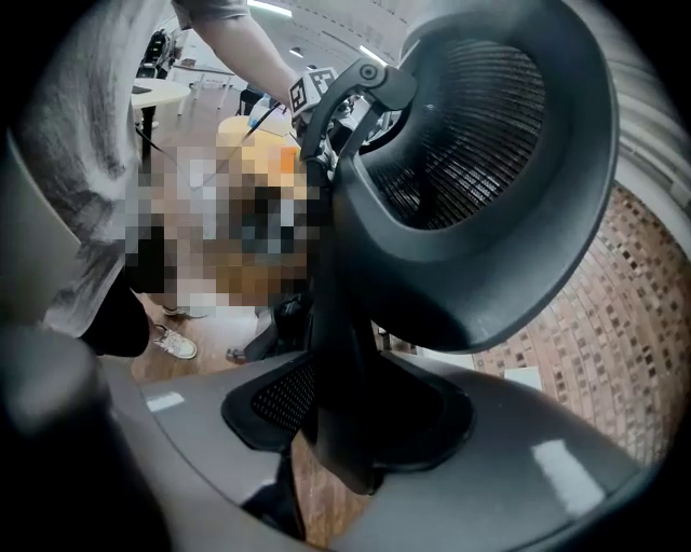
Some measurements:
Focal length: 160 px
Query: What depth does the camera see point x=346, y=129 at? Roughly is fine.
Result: Measured from the camera, point x=346, y=129 is 244 millimetres away.
